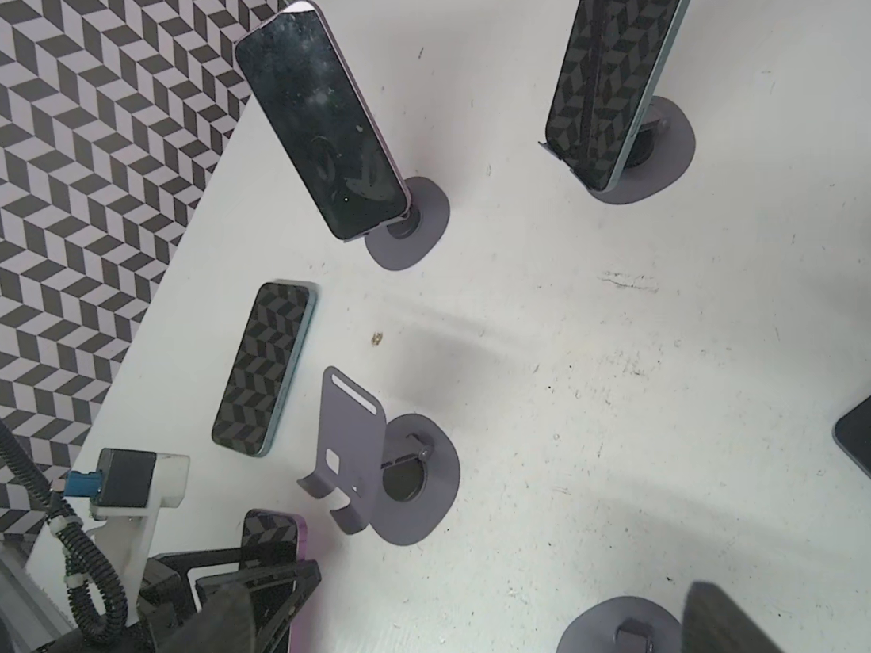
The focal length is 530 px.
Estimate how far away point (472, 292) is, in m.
0.413
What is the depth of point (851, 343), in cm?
29.5
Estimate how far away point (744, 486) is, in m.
0.296
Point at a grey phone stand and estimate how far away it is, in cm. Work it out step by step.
Location: (418, 465)
Edge pixels: (339, 527), (399, 416)
Apparent span = √((399 − 339)² + (527 − 416)²) = 126 px
Real span ≈ 9.3 cm
Distance = focal length × real span ÷ apparent span = 530 × 9.3 ÷ 126 = 39.1 cm
